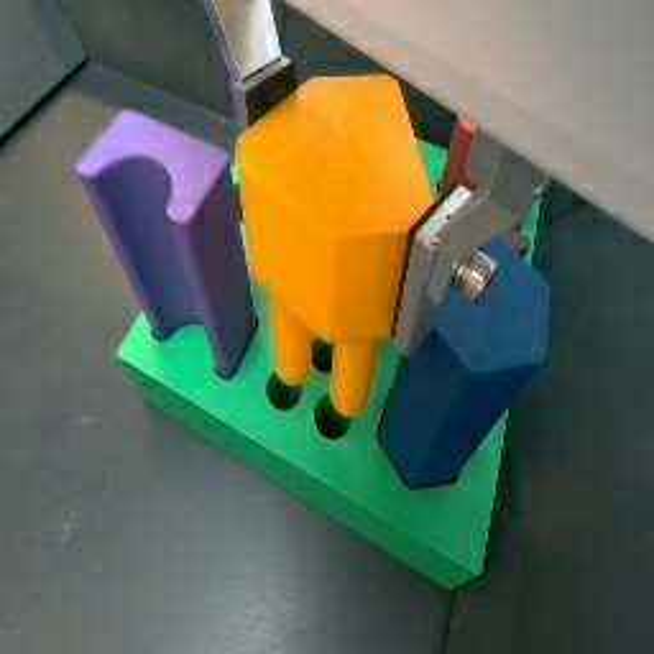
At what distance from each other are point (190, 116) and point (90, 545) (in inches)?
12.64

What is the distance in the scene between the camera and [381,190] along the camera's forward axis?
0.123m

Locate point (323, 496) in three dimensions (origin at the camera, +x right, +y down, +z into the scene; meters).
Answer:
(0.002, 0.076, 0.236)

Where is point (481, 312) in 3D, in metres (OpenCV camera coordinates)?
(0.058, -0.004, 0.142)

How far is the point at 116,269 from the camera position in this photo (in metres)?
0.338

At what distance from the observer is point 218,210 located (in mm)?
177

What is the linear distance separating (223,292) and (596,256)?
26.1 cm

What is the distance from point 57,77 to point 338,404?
45.3 cm

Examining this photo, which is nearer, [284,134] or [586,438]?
[284,134]

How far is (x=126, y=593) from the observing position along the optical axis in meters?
0.238

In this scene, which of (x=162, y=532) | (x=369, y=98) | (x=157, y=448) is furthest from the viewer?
(x=157, y=448)

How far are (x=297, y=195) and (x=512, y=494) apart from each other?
0.655 ft

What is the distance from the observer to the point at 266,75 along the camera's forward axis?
5.47 inches

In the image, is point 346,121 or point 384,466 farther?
point 384,466

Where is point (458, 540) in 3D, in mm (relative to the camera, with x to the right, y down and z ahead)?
(72, 83, 206)

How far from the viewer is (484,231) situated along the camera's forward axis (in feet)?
0.315

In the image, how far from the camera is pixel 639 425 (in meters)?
0.208

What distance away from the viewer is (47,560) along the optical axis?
0.804 ft

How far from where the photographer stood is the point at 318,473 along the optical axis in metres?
0.220

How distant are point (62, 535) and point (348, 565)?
18.2 cm

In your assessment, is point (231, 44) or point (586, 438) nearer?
point (231, 44)

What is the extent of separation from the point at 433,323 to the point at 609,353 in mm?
176

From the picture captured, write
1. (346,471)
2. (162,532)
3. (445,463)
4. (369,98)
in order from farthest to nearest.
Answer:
(162,532) > (346,471) > (445,463) > (369,98)
